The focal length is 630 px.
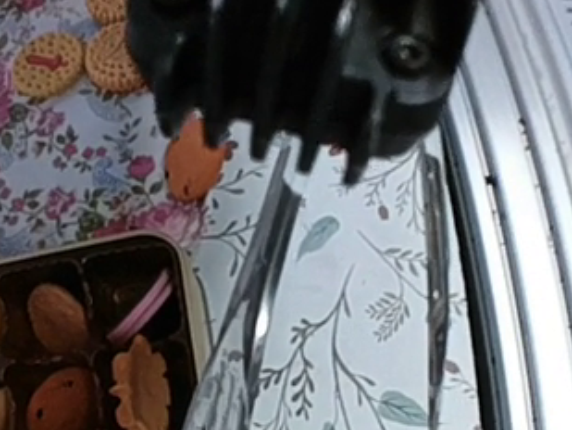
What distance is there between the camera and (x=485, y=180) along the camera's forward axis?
13.43 inches

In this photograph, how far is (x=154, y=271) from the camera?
0.938 ft

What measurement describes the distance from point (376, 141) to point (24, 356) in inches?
10.03

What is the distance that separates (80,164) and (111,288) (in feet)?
0.300

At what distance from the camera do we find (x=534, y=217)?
1.081 feet

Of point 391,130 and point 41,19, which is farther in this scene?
point 41,19

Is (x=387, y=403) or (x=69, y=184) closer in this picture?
(x=387, y=403)

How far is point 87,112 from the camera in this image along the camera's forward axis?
1.157 ft

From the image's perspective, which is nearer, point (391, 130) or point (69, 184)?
point (391, 130)

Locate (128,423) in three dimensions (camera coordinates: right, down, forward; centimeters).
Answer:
(-6.2, 8.3, 23.7)

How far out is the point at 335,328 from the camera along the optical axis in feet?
1.019

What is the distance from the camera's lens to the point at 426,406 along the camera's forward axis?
0.971 feet

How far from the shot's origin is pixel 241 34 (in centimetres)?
5.3

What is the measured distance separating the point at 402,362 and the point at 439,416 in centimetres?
3.3

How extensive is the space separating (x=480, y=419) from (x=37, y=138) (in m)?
0.287

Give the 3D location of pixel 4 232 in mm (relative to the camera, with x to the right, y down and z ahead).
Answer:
(-156, 8, 327)

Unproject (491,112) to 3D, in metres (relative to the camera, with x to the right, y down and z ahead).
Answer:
(0.119, -0.061, 0.352)

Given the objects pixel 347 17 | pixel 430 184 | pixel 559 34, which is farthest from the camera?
pixel 559 34

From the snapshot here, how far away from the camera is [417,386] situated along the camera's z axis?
30.0 centimetres

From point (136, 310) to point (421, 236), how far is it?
0.498 feet

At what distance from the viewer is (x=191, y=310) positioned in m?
0.260

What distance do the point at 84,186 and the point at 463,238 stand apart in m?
0.207

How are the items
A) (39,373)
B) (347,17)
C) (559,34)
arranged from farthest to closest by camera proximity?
(559,34) → (39,373) → (347,17)
